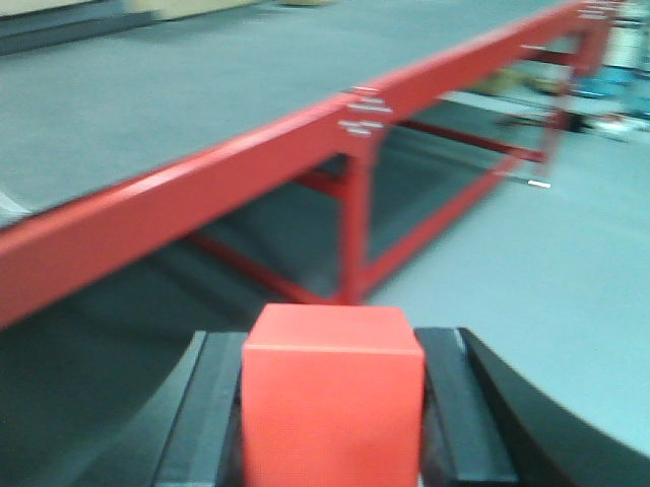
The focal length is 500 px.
Question: At what distance from the camera does pixel 491,210 appear?
Answer: From the lens, pixel 491,210 is about 2.08 metres away.

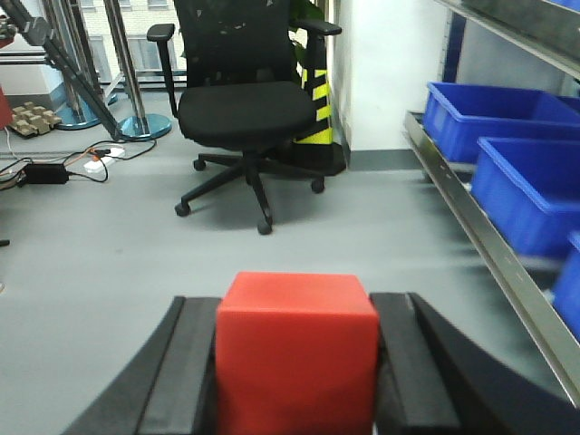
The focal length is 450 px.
Question: At what distance from the camera does pixel 303,190 appear?
Answer: From the lens, pixel 303,190 is about 2.01 metres away.

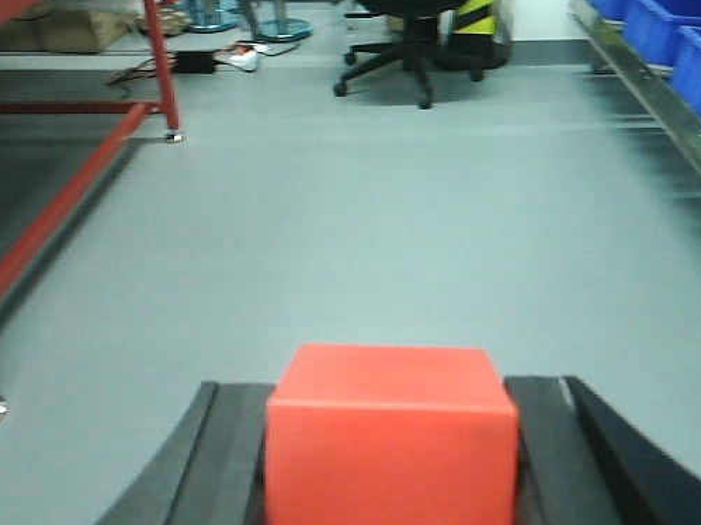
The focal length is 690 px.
Question: At what distance from the camera does pixel 478,518 appear?
Answer: From the lens, pixel 478,518 is about 0.10 metres away.

